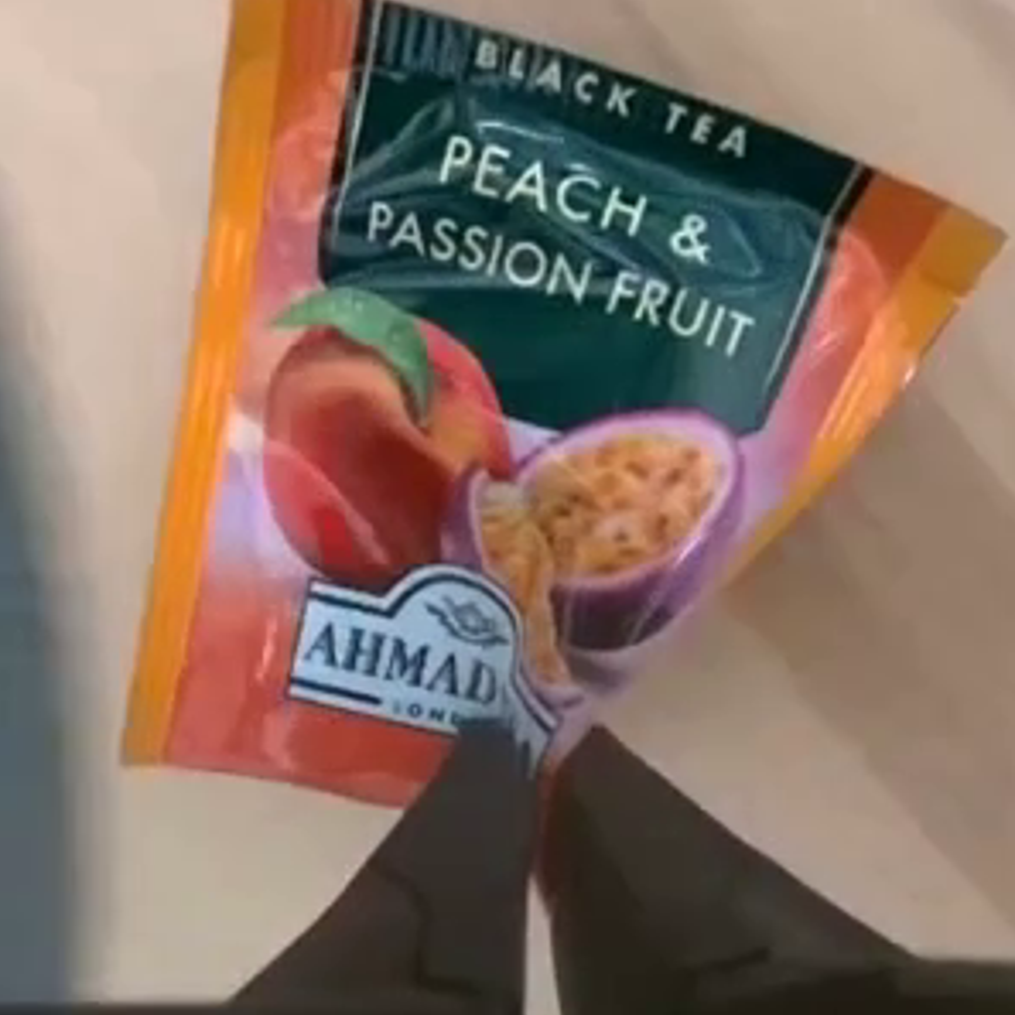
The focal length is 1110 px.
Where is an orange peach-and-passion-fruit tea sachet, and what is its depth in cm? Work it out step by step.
Position in the image: (575, 302)
Endpoints: (189, 367), (833, 473)
Apparent span = sqrt((833 - 189)**2 + (473 - 367)**2) = 653 px
Actual span ~ 6.0 cm
Depth = focal length * actual span / apparent span = 1110 * 6.0 / 653 = 10.2 cm
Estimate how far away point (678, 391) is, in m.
0.098
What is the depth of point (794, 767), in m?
0.120
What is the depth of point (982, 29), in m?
0.099
